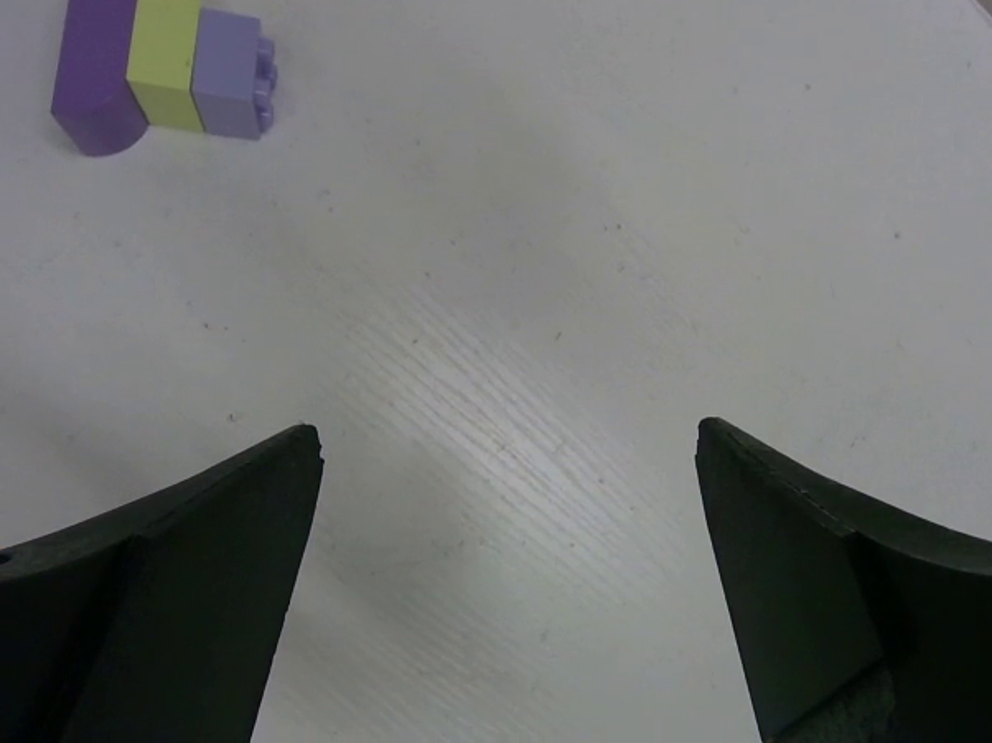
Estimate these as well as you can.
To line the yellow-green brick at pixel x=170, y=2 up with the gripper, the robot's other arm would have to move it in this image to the right.
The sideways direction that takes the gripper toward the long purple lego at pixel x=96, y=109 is left.
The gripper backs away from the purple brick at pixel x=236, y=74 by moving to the right.
